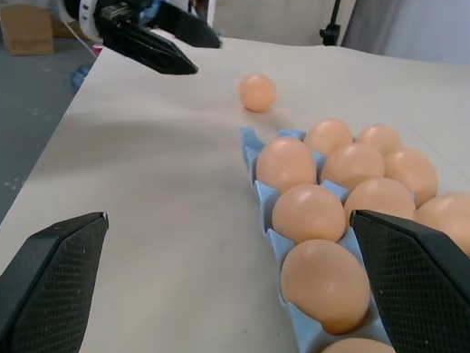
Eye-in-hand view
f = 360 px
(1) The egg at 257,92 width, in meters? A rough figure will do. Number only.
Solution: 0.04
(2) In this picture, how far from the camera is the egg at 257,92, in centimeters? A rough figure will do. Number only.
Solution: 40
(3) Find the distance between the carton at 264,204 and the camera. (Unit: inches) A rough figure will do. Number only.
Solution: 9
